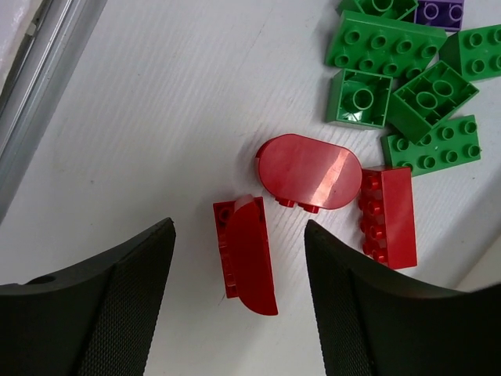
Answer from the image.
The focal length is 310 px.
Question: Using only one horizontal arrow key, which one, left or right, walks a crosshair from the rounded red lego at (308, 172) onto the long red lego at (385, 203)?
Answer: Right.

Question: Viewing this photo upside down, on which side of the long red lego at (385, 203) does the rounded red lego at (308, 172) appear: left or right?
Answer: Right.

